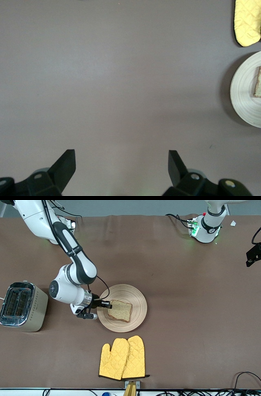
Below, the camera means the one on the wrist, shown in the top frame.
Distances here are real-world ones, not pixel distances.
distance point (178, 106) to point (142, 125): 0.17 meters
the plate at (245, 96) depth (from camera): 0.61 meters
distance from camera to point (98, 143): 0.68 meters
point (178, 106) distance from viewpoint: 0.64 meters
